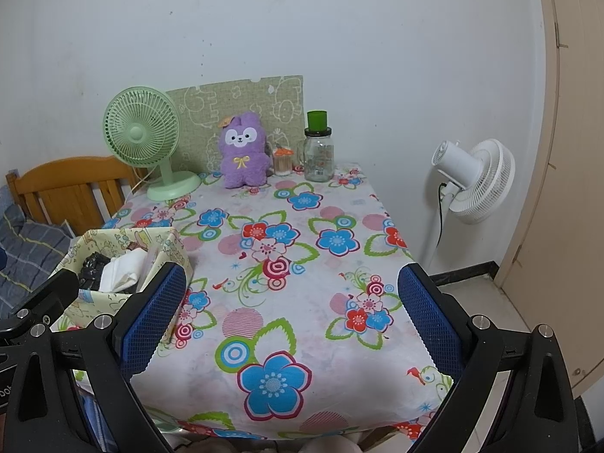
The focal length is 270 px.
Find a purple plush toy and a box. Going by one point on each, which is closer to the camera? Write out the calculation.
Purple plush toy: at (241, 141), depth ≈ 71.6 cm
Box: at (90, 304), depth ≈ 25.2 cm
Comparison: 25.2 < 71.6
Answer: box
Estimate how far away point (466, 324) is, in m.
0.063
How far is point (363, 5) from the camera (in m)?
0.634
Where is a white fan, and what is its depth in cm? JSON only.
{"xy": [481, 176], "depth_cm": 65.1}
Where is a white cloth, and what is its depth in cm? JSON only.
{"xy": [121, 273], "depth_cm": 30.2}
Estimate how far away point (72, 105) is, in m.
0.710
